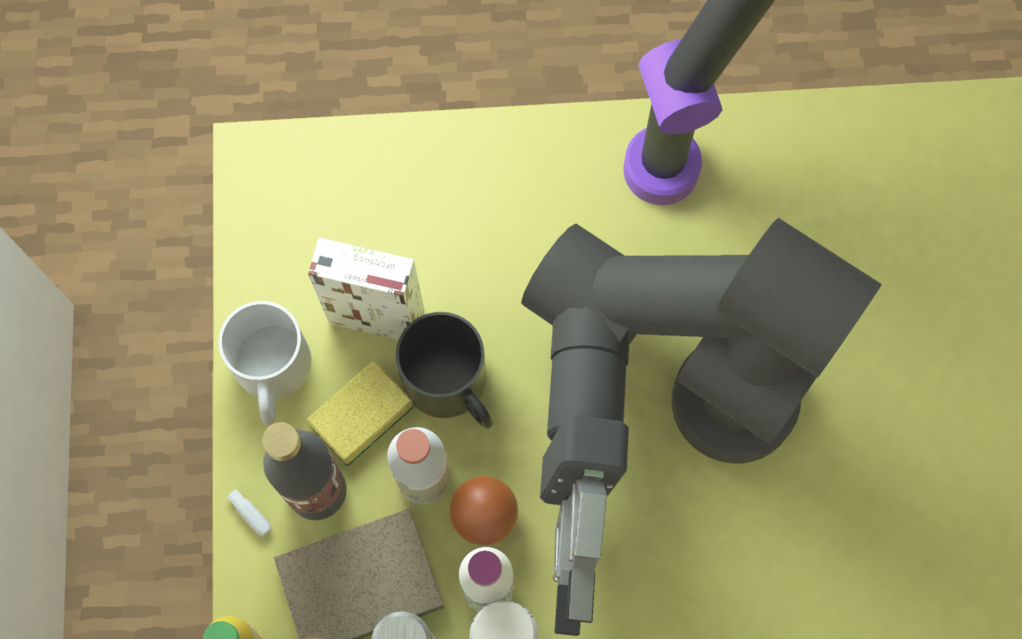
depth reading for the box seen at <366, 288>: 1.35 m.
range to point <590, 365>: 1.34 m.
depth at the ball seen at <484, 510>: 1.38 m.
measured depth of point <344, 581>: 1.40 m.
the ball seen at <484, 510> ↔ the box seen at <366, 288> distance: 0.24 m.
